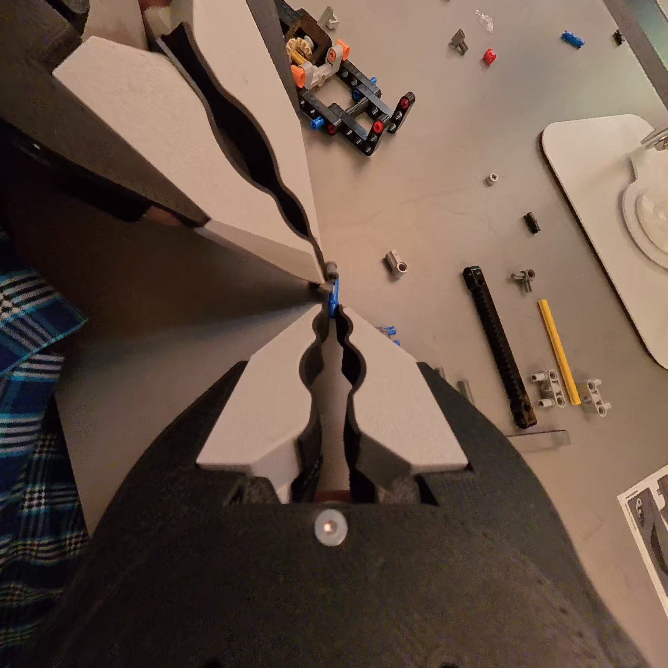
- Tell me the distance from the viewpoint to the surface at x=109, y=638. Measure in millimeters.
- It's roughly 38 mm from the lens.
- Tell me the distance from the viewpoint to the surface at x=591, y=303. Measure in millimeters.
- It's roughly 210 mm from the lens.
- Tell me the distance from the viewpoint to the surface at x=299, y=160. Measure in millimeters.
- It's roughly 110 mm from the lens.
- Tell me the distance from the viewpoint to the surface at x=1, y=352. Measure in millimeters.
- It's roughly 74 mm from the lens.
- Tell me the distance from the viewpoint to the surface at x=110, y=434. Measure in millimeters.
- It's roughly 118 mm from the lens.
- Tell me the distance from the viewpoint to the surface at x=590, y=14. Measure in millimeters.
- It's roughly 309 mm from the lens.
